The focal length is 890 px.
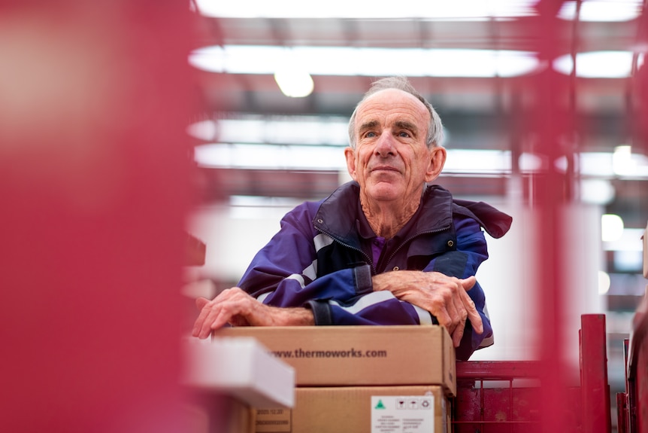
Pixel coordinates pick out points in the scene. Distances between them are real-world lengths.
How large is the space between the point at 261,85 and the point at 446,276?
8.06 meters

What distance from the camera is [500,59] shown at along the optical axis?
9281 millimetres

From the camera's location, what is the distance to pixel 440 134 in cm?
334

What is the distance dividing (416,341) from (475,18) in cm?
736

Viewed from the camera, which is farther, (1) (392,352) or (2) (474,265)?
(2) (474,265)

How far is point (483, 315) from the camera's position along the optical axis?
2539mm

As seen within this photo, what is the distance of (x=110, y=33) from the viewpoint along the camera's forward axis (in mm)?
748

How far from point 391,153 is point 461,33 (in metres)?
6.42

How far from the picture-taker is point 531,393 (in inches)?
93.9

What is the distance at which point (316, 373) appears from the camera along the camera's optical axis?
196 centimetres

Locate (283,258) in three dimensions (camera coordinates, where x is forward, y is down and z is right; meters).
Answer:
(2.68, 0.13, -0.12)

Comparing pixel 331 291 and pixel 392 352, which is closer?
pixel 392 352

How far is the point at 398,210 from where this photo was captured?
302cm

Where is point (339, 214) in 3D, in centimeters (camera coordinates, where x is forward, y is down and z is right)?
(286, 0, 5)

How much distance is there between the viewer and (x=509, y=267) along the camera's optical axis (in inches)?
299

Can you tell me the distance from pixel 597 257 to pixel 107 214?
13.9ft

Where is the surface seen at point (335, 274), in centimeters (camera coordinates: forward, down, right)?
(233, 15, 3)

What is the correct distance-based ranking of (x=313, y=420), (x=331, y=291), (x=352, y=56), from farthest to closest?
1. (x=352, y=56)
2. (x=331, y=291)
3. (x=313, y=420)

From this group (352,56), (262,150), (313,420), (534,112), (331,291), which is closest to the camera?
(534,112)

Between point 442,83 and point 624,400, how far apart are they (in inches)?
300

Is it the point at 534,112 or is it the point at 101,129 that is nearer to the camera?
the point at 101,129

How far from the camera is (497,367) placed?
2.31m

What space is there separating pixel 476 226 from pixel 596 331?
2.11 feet
